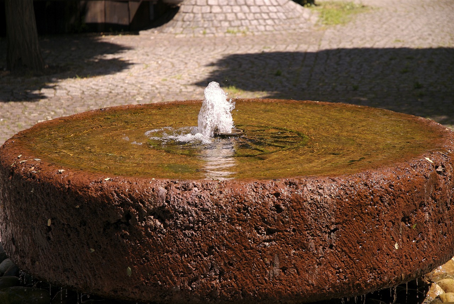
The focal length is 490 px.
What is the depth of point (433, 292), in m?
3.049
